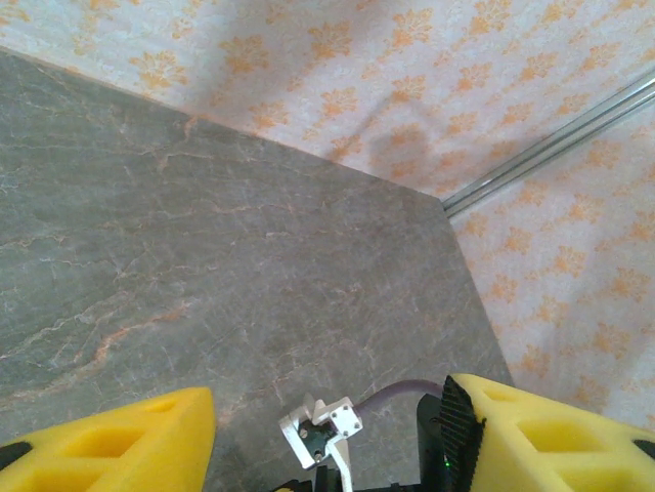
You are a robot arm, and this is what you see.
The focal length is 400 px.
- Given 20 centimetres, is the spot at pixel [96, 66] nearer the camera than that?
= no
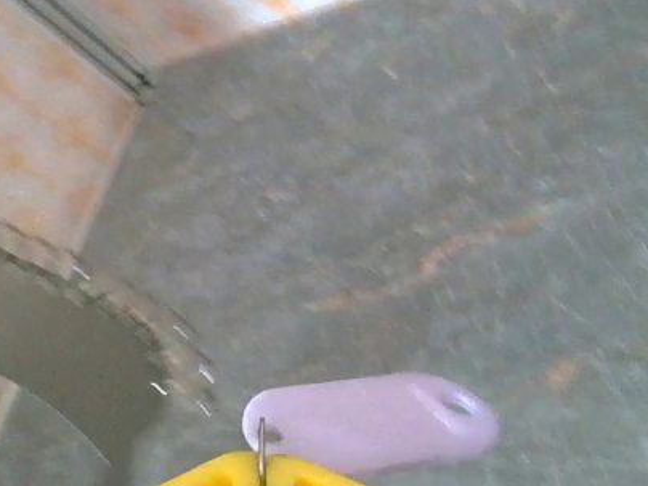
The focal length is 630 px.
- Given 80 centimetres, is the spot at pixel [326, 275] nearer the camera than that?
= yes
